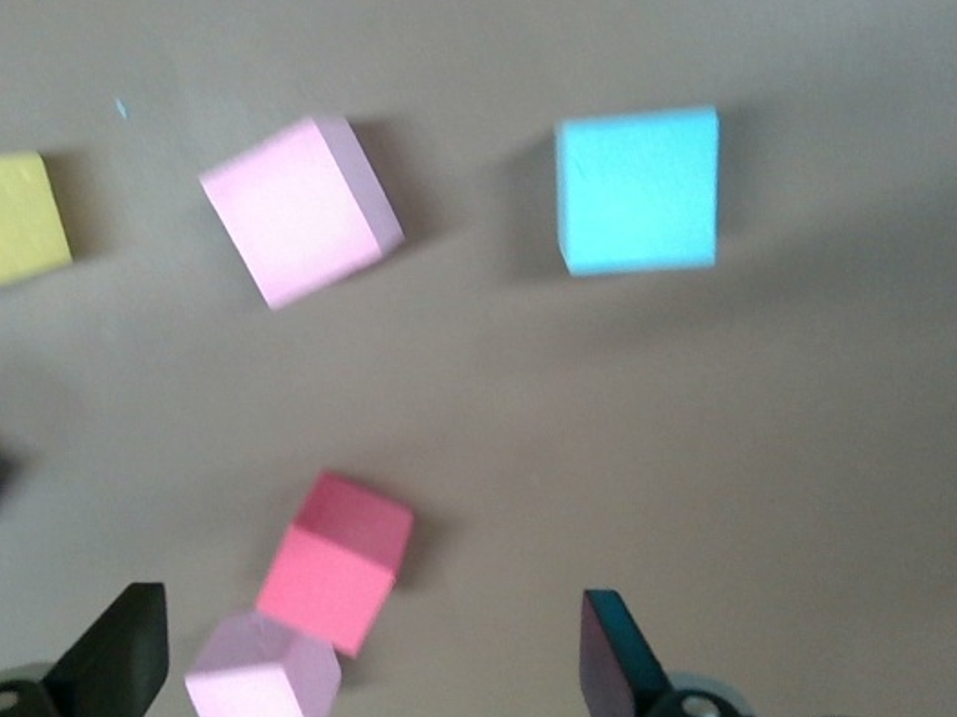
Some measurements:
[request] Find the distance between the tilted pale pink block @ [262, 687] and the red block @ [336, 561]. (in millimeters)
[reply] 99
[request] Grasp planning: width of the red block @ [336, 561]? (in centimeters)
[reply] 6.0
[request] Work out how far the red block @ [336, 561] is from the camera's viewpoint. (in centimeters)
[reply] 36.0
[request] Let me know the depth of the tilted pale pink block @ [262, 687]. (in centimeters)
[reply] 39.5
